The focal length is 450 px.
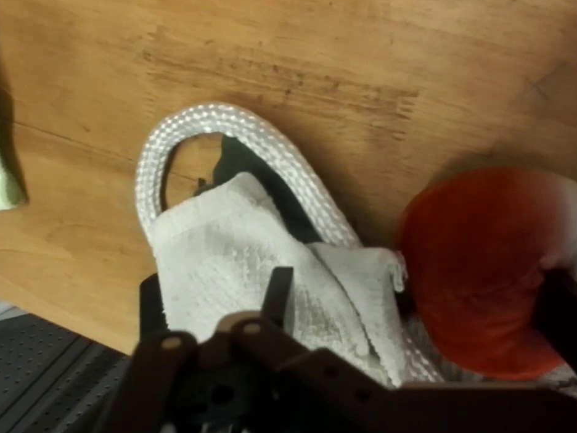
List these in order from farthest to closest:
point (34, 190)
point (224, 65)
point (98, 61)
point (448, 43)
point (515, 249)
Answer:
point (34, 190), point (98, 61), point (224, 65), point (448, 43), point (515, 249)

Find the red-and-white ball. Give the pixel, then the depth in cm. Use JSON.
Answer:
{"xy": [477, 243], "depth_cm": 15.8}

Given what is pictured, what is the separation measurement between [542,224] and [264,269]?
0.374 feet

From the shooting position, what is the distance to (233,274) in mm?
211

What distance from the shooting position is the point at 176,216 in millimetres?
230

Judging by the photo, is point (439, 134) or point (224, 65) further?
point (224, 65)

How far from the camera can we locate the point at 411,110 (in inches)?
7.53

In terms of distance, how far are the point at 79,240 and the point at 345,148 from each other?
0.646ft

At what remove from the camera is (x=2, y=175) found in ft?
0.982

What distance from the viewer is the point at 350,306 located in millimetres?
185

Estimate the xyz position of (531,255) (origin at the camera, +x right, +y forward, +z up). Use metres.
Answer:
(0.084, 0.149, -0.013)

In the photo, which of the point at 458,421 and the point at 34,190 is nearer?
the point at 458,421

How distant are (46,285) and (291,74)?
248mm

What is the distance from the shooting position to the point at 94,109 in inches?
10.41

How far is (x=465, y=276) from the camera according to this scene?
0.160 meters

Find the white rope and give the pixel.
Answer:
(224, 116)

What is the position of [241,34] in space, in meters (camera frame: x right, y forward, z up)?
(-0.021, 0.211, 0.084)

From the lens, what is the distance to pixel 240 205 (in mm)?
209

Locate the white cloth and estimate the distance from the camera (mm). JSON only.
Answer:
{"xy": [212, 249], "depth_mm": 217}

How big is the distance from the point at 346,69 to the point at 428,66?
1.40 inches
